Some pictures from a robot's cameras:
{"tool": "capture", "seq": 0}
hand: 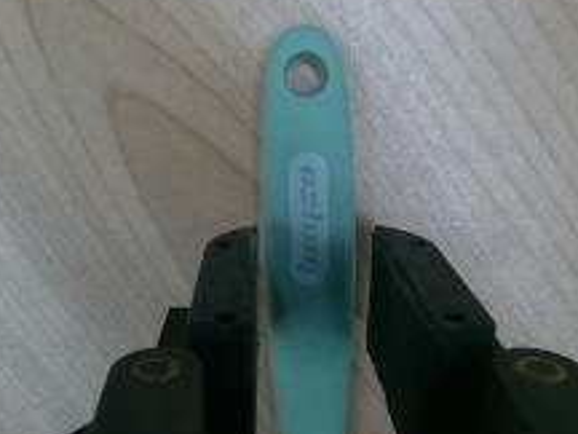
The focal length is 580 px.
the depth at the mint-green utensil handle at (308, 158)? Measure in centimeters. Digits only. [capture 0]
10.5
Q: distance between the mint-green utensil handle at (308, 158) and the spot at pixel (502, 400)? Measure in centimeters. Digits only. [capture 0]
5.4
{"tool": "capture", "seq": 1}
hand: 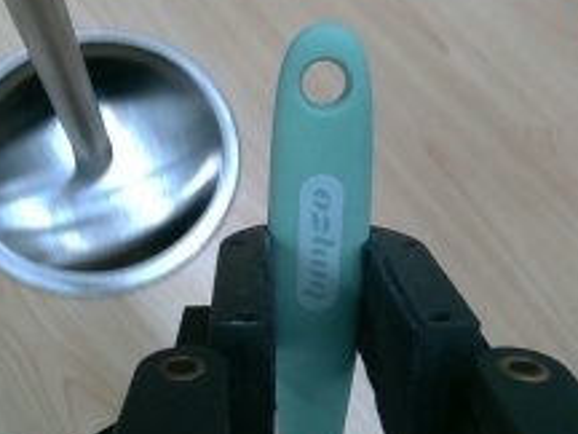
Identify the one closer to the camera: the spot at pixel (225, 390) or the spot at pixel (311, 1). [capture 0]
spot at pixel (225, 390)
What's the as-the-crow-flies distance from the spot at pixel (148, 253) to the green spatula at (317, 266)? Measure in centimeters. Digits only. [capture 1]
19.6
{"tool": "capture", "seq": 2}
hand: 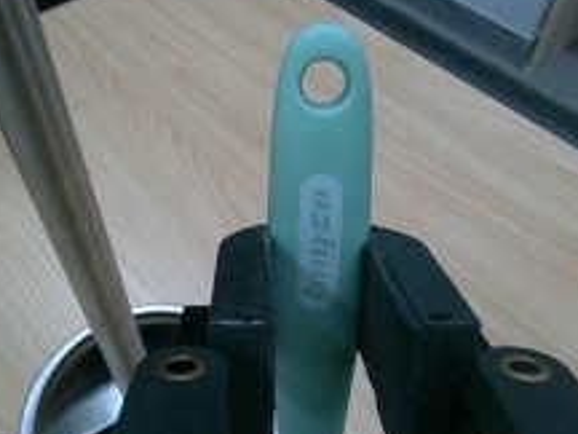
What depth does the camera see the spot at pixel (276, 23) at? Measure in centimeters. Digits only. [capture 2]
58.5
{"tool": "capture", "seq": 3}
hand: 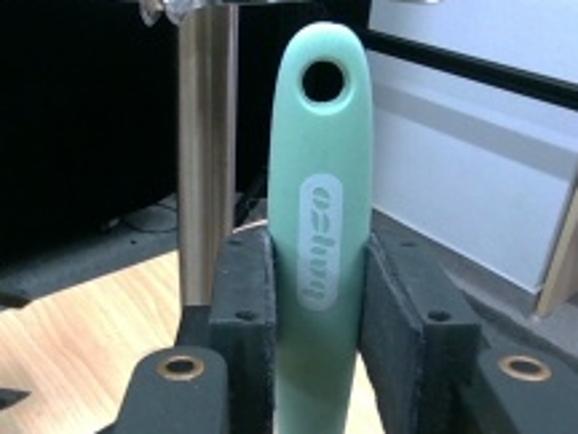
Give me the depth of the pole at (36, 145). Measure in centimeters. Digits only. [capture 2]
15.4
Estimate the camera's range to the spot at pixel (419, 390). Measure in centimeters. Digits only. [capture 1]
7.6
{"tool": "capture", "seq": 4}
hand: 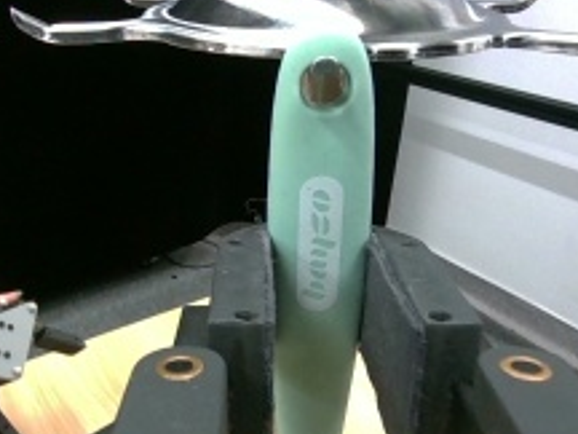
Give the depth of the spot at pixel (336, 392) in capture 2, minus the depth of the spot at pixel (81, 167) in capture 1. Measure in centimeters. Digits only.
-17.1
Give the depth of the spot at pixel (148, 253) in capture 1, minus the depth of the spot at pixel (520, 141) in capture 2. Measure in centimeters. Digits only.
-20.2
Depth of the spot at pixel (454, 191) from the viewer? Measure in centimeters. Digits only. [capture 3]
170.2
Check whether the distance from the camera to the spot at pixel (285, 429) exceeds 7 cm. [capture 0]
yes
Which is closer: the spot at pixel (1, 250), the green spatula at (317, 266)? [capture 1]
green spatula at (317, 266)
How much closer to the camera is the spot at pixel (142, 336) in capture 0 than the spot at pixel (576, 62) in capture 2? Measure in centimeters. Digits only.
142.3
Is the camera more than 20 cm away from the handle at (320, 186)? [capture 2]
no
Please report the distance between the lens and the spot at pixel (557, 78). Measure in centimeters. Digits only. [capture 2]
149.5
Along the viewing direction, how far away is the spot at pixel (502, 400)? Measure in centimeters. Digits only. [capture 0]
6.6
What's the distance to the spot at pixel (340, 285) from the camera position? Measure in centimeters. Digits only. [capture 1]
9.9
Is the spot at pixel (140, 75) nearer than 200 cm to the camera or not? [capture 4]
yes
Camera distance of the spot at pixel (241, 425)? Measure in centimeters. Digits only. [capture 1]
7.6
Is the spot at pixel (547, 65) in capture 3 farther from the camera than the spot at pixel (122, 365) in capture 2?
yes
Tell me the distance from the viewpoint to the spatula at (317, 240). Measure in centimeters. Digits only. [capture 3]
9.7
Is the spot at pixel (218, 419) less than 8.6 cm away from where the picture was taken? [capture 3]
yes
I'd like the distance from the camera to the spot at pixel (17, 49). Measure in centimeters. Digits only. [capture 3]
135.1
